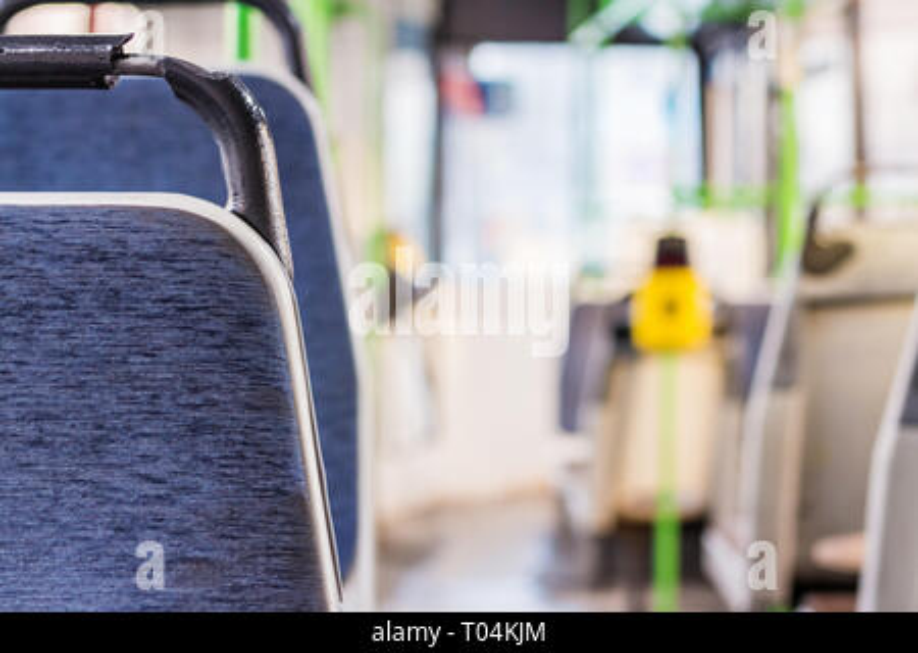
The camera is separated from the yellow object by 10.9 feet.
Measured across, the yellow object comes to 0.6 feet.
